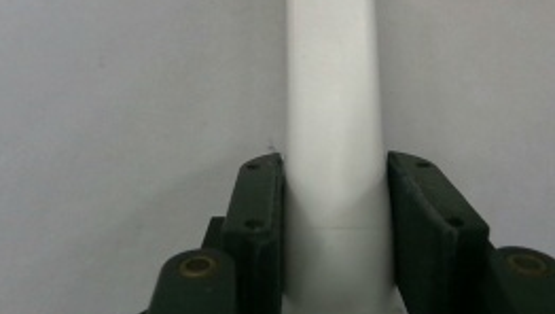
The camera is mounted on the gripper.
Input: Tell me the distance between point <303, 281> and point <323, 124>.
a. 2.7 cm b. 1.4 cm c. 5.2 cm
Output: a
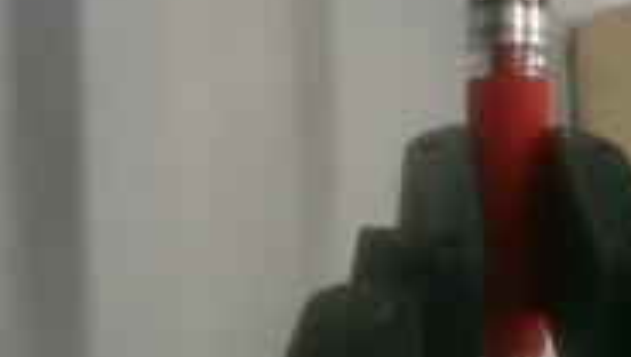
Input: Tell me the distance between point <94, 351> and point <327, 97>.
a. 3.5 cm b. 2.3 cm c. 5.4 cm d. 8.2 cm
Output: d
